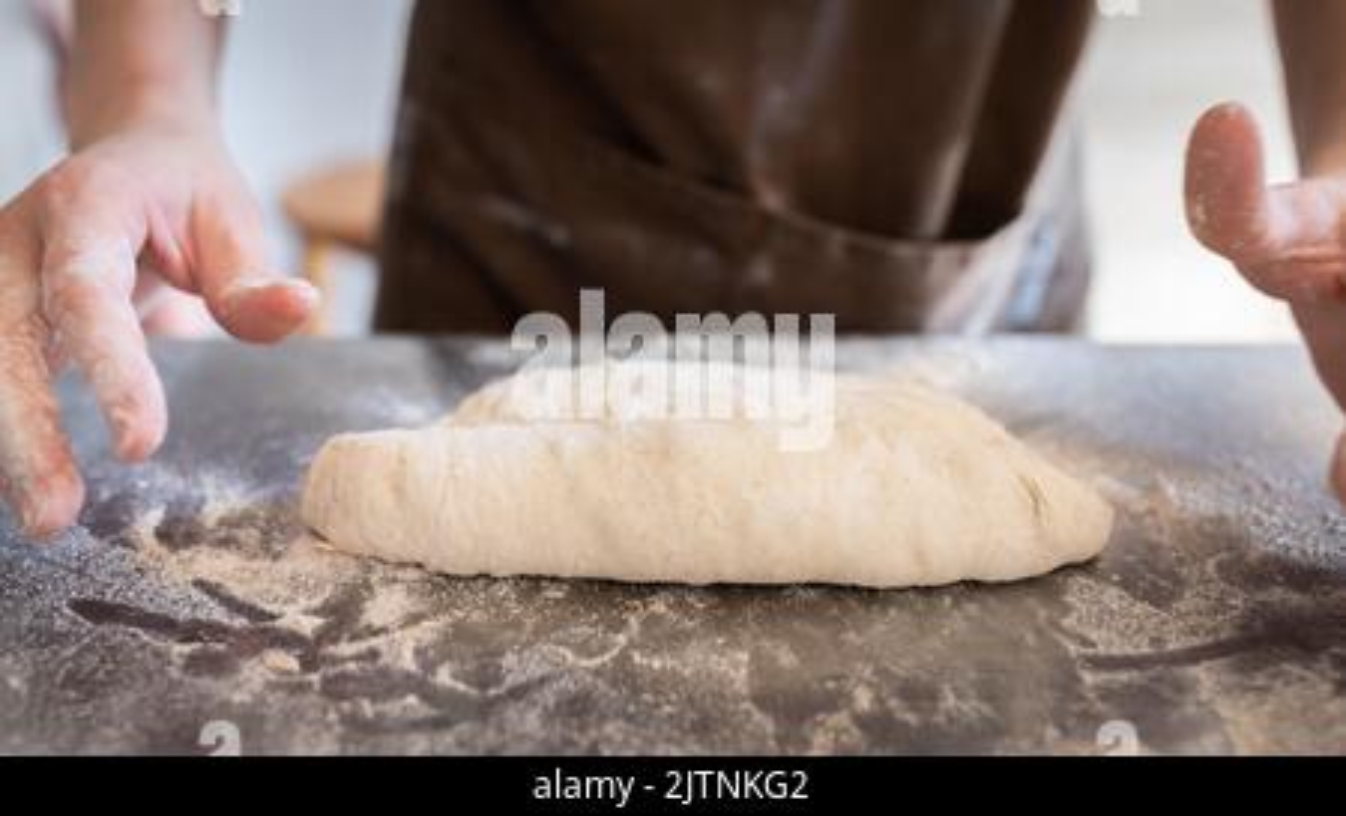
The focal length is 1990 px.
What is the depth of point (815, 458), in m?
0.700
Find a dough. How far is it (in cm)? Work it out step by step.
Location: (704, 491)
Endpoints: (309, 485), (1111, 509)
Span in pixels = √((1111 - 309)² + (509 - 485)²) = 802 px
Physical span ≈ 28.0 cm
Distance from the camera = focal length · physical span / span in pixels = 1990 · 28.0 / 802 = 69.5 cm
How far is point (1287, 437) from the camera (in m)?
0.810
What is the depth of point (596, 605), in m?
0.678
